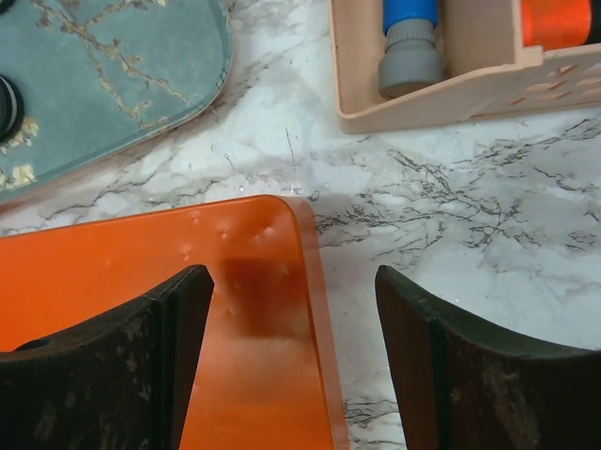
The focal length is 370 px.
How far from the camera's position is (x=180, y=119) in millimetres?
221

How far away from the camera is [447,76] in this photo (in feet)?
0.64

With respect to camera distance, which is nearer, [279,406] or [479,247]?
[279,406]

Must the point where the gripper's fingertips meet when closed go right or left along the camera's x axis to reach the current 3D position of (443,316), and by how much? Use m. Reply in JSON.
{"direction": "right", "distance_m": 0.040}

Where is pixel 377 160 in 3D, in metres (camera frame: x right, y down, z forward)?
(0.043, -0.039, 0.214)

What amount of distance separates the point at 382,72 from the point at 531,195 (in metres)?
0.11

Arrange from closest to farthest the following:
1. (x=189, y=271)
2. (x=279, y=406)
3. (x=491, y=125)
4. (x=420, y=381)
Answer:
(x=420, y=381) → (x=189, y=271) → (x=279, y=406) → (x=491, y=125)

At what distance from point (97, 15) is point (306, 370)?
0.24m

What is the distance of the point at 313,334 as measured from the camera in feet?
0.51

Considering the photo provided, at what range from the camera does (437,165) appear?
21.0cm

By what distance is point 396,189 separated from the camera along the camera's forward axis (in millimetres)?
214

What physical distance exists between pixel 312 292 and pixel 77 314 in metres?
0.11

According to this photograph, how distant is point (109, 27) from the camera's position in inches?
8.84

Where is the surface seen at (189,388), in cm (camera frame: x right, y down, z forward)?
(-3.9, 5.4, 12.4)

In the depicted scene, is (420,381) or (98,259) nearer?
(420,381)

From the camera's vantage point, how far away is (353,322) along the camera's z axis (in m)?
0.22

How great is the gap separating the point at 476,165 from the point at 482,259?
0.05 meters

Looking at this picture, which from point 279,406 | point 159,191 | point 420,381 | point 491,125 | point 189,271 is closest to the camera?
point 420,381

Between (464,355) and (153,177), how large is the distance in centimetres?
21.6

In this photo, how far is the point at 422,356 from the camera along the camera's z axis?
8.9cm

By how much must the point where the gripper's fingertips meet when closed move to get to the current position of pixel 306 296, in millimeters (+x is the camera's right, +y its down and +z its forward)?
(7, 10, 6)

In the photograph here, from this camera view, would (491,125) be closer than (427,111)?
No

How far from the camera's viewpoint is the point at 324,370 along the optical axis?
16.6 centimetres

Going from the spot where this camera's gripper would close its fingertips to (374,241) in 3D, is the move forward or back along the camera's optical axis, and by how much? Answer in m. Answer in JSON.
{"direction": "forward", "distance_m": 0.068}

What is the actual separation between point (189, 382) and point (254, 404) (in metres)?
0.05

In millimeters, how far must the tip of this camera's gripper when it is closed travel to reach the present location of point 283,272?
8

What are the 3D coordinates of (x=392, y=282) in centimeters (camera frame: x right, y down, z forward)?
(2.9, 1.8, 12.0)
